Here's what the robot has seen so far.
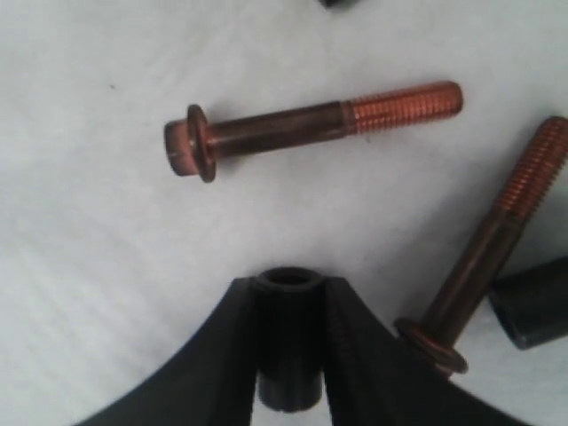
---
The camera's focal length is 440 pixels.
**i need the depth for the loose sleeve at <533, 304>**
around 10.5 cm

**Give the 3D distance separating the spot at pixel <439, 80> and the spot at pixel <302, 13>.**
around 4.0 cm

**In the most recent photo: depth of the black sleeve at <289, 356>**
around 10.5 cm

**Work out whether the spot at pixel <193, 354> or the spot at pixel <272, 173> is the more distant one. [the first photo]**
the spot at pixel <272, 173>

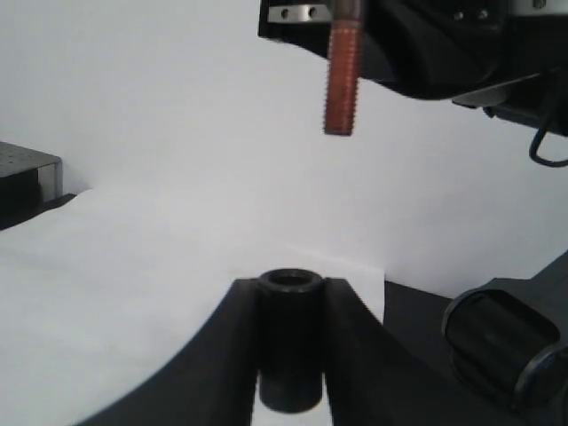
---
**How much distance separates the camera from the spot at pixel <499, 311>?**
around 39.1 cm

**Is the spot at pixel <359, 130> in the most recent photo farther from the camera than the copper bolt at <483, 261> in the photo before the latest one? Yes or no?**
yes

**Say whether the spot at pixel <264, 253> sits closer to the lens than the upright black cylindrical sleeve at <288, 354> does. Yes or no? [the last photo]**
no

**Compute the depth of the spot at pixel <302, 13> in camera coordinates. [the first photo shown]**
around 11.5 cm

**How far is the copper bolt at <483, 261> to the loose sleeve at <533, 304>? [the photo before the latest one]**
around 1.4 cm

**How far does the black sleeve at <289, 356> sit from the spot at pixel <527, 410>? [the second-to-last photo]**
around 7.5 cm

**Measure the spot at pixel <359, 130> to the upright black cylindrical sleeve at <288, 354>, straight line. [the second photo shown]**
around 61.0 cm

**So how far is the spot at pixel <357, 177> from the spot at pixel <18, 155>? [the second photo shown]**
around 62.0 cm

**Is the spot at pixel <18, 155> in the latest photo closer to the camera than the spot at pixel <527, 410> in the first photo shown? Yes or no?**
no

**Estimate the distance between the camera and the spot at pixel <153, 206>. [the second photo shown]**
around 81.5 cm

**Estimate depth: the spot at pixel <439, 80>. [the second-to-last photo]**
around 11.4 cm

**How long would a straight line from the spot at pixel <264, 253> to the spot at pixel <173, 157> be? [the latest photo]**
around 23.9 cm

